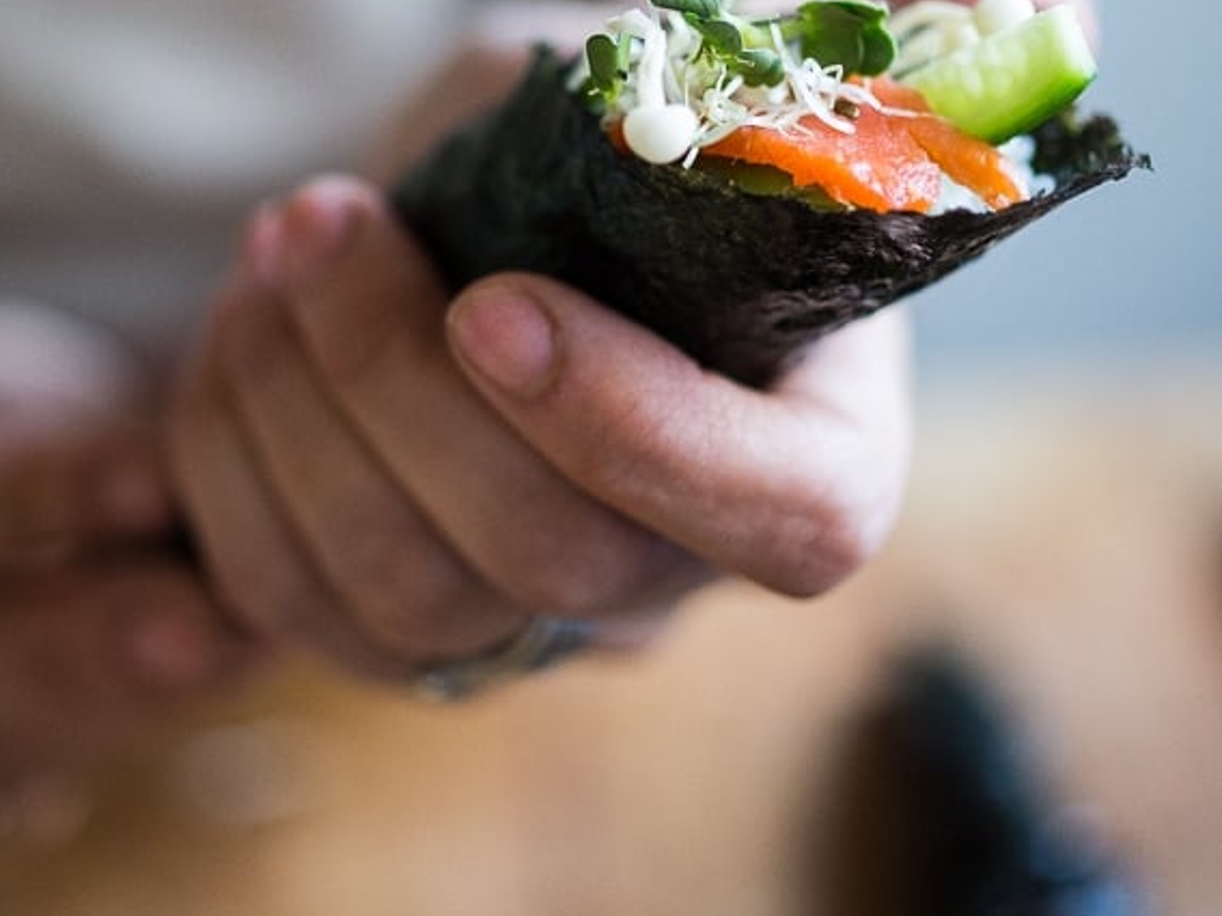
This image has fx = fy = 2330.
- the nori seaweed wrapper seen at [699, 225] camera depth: 27.6 cm
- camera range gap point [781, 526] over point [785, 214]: 4.5 cm
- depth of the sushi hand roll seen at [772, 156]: 26.2 cm
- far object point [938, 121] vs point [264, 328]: point [264, 328]
